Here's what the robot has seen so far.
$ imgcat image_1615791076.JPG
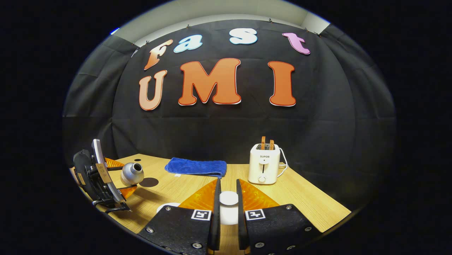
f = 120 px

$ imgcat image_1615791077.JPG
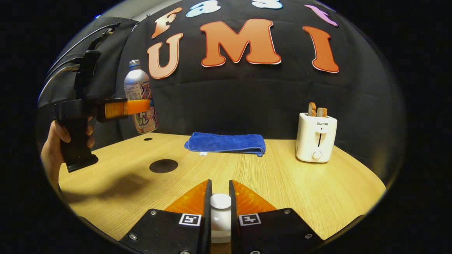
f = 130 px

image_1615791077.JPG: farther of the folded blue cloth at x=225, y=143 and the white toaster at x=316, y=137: The folded blue cloth.
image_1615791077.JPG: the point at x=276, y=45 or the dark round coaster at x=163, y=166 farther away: The point at x=276, y=45.
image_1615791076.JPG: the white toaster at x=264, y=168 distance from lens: 39.0 cm.
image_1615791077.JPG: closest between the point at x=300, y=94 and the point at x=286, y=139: The point at x=300, y=94.
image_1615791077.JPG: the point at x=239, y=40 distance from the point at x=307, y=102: 43.4 cm.
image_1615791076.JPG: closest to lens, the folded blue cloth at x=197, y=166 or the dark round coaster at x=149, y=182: The dark round coaster.
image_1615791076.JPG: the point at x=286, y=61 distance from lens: 46.7 cm.
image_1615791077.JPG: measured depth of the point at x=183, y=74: 54.1 cm.
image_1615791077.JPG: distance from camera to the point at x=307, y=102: 45.6 cm.
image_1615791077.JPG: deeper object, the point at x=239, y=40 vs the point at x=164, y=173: The point at x=239, y=40.
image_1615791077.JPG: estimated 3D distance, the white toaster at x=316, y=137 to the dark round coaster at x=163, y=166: 48.0 cm.
